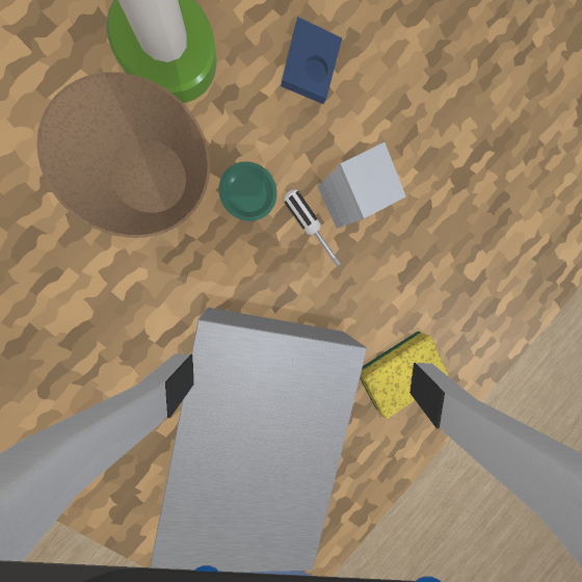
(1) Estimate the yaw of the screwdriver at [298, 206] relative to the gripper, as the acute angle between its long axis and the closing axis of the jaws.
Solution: 51°
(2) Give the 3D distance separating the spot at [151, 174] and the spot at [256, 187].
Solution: 10.3 cm
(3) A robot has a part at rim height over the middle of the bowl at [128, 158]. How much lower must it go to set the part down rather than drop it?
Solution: 4.5 cm
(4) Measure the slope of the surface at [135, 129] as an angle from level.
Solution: 59°
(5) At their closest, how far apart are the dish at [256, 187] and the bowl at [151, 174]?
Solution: 2.3 cm
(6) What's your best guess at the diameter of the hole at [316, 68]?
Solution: 2.4 cm
